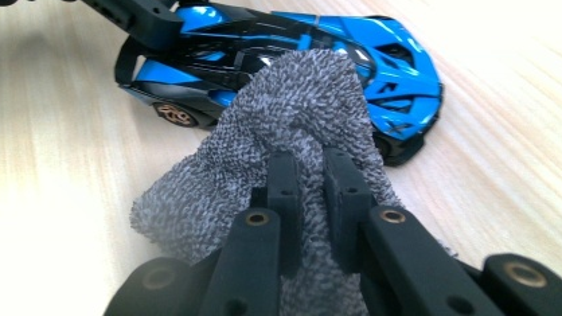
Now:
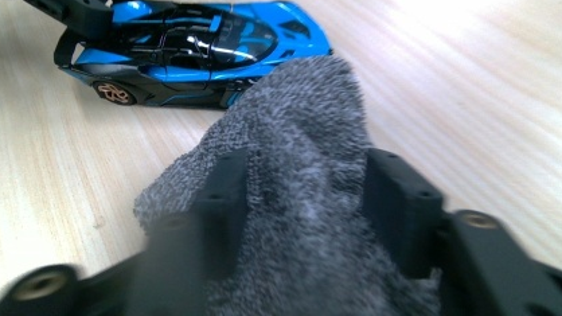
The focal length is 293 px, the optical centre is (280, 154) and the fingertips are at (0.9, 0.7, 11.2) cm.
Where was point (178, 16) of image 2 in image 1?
[258, 32]
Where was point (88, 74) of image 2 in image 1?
[148, 95]
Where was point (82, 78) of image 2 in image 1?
[142, 98]
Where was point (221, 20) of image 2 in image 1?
[310, 41]
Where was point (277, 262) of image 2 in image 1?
out of view
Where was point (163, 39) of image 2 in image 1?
[239, 60]
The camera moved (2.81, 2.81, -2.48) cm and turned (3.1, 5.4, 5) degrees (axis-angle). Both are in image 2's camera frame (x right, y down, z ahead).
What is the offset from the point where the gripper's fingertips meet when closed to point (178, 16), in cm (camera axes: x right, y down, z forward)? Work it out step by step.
Match in image 1: (258, 32)
Lens distortion: small
Without the rotation = (258, 32) rotated by (-3.1, -5.4, -5) degrees = (221, 52)
Parallax in x = 221 − 178 = 43 px
Pixels from centre = 221 − 280 = -59 px
Depth = (focal length × move right − pixels from centre × move ahead) ÷ parallax = (293 × 2.81 − (-59) × (-2.48)) ÷ 43 = (823.33 − 146.32) ÷ 43 = 677.01 ÷ 43 = 15.7 cm
Right of the camera = (x − centre x) × depth ÷ focal length = (178 − 280) × 15.7 ÷ 293 = -5.5 cm
Down from the camera = (y − centre y) × depth ÷ focal length = (16 − 154) × 15.7 ÷ 293 = -7.4 cm
Offset = (right, down, depth) − fingertips = (-5.5, -7.4, 15.7) − (0.9, 0.7, 11.2) = (-6.4, -8.1, 4.5) cm
Between the fingers? no
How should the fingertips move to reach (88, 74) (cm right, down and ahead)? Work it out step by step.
Match in image 1: (148, 95)
Lens distortion: small
Without the rotation = (148, 95) rotated by (-3.1, -5.4, -5) degrees = (110, 122)
Parallax in y = 122 − 74 = 48 px
Pixels from centre = 122 − 154 = -32 px
Depth = (focal length × move down − pixels from centre × move ahead) ÷ parallax = (293 × 2.81 − (-32) × (-2.48)) ÷ 48 = (823.33 − 79.36) ÷ 48 = 743.97 ÷ 48 = 15.5 cm
Right of the camera ≈ -10.3 cm
Down from the camera ≈ -4.3 cm
Offset = (right, down, depth) − fingertips = (-10.3, -4.3, 15.5) − (0.9, 0.7, 11.2) = (-11.2, -5.0, 4.3) cm
Between the fingers? no
